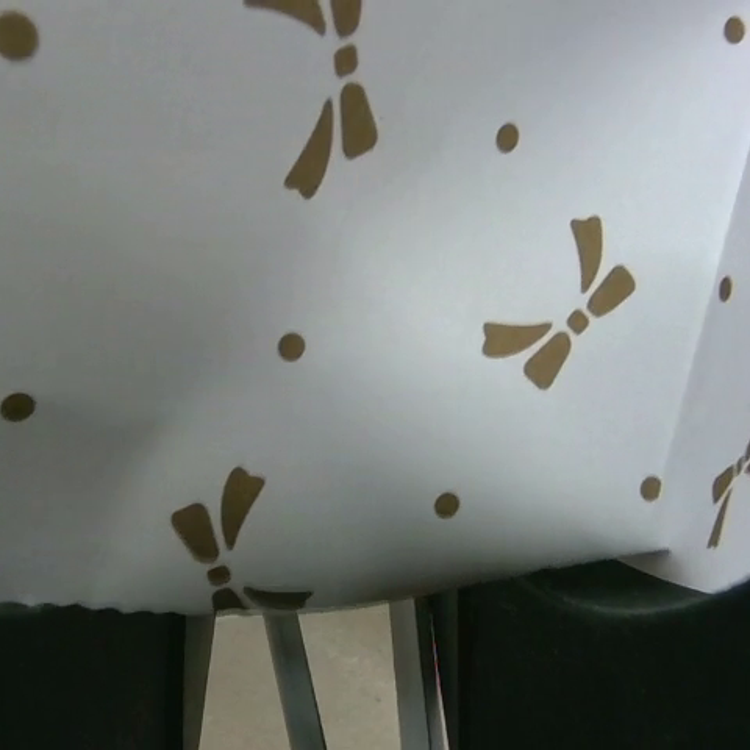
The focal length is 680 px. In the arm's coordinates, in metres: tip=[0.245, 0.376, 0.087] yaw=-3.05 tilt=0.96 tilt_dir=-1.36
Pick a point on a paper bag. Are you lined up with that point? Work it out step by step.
Paper bag: pixel (200, 305)
Going straight down, the gripper lands at: (362, 444)
Gap right in the picture ≈ 0.005 m (as if seen from straight overhead; perspective puts the point's pixel left of the landing spot)
Gap up in the picture ≈ 0.018 m
Picture right, in the arm's axes = (cos(yaw), sin(yaw)) = (cos(-3.05), sin(-3.05)) = (-0.996, -0.091)
Picture up, in the arm's axes = (-sin(yaw), cos(yaw)) = (0.091, -0.996)
Move = gap right * picture right + gap up * picture up = 0.005 * (-0.996, -0.091) + 0.018 * (0.091, -0.996) = (-0.003, -0.018) m
Target = tip + move = (0.245, 0.376) + (-0.003, -0.018) = (0.242, 0.358) m
Distance to move = sqrt((-0.003)^2 + (-0.018)^2) = 0.018 m
Lined up (within 0.02 m)? 0.018 < 0.02, so yes
